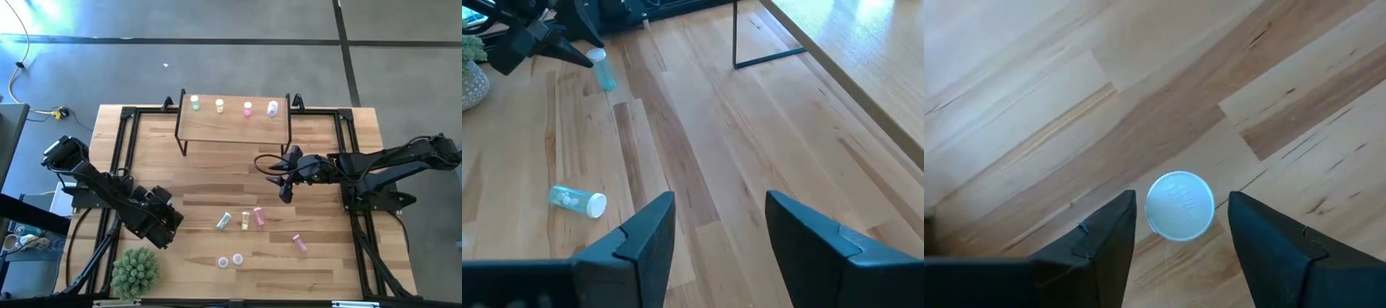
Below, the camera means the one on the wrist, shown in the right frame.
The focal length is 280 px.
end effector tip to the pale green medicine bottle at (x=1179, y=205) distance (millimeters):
6
